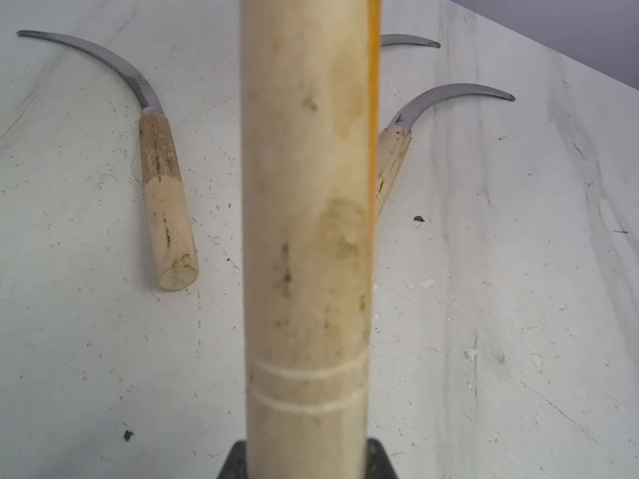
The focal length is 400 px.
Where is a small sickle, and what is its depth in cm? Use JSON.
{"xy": [304, 194], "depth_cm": 5.6}
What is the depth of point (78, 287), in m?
0.217
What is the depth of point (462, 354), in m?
0.229
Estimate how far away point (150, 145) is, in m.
0.256
